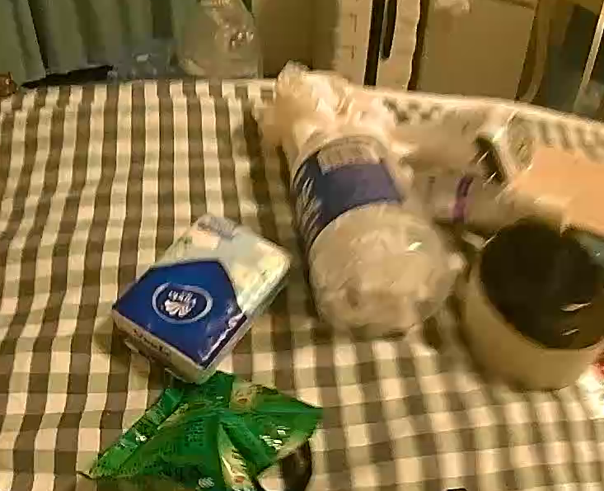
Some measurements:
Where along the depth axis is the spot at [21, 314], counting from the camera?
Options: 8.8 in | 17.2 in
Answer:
8.8 in
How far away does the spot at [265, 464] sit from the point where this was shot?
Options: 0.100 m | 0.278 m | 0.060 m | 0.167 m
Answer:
0.167 m
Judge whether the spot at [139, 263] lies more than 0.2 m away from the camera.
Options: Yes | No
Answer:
Yes
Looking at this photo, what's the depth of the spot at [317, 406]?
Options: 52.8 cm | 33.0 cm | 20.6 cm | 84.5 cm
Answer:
20.6 cm
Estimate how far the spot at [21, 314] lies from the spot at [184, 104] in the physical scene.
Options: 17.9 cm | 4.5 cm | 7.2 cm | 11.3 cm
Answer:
17.9 cm
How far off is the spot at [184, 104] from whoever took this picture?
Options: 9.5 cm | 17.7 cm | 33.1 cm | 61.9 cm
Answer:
33.1 cm
